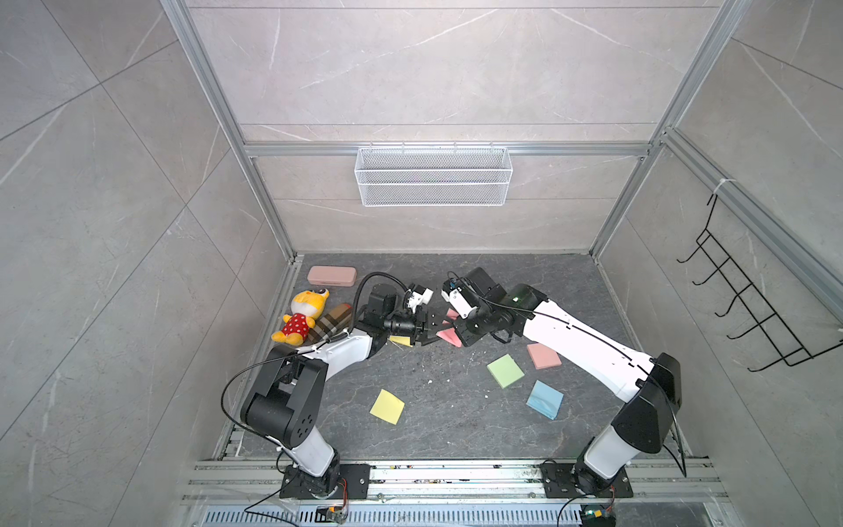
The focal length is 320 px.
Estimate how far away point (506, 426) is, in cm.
83.6
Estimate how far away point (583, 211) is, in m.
1.131
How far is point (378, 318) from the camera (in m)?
0.718
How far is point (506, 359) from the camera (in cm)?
95.1
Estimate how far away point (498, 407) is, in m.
0.867
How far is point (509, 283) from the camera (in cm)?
114.5
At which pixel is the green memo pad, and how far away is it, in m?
(505, 370), 0.927 m
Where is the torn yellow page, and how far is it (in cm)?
(387, 406), 86.7 cm
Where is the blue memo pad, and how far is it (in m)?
(547, 400), 0.866 m
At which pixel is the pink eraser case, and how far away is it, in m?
(343, 276), 1.126 m
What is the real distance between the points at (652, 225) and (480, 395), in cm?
73.7
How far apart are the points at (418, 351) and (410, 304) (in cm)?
21.9
